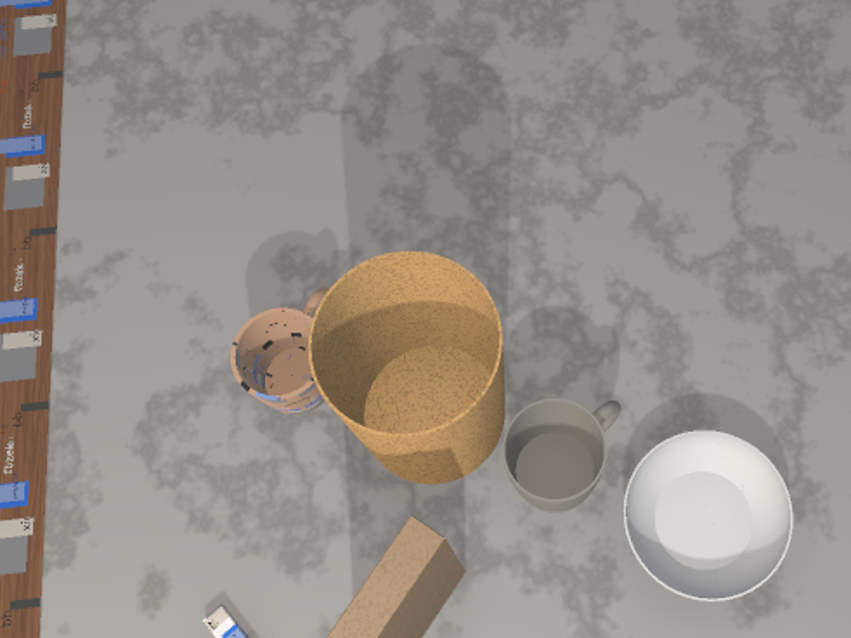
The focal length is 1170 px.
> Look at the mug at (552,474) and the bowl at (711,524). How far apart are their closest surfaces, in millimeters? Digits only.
22
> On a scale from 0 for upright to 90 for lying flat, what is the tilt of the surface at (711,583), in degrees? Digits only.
52
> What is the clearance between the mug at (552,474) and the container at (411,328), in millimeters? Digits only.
10
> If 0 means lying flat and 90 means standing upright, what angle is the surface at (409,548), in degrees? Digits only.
0
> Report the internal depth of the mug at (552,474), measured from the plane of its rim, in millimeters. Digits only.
78
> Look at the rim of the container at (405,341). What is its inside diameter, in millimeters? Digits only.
124
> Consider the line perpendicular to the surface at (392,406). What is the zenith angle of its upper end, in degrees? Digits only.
0
